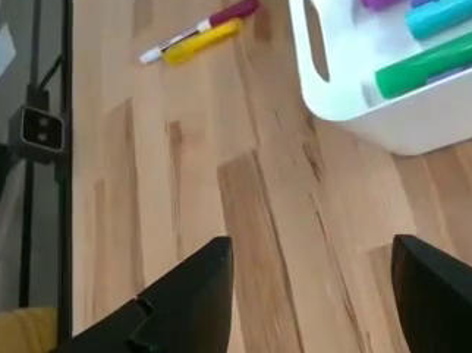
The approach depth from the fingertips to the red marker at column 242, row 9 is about 314mm.
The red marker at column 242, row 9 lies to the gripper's left.
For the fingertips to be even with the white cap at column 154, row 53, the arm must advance 358mm.
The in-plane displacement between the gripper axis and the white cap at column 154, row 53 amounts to 122mm left and 4mm up.
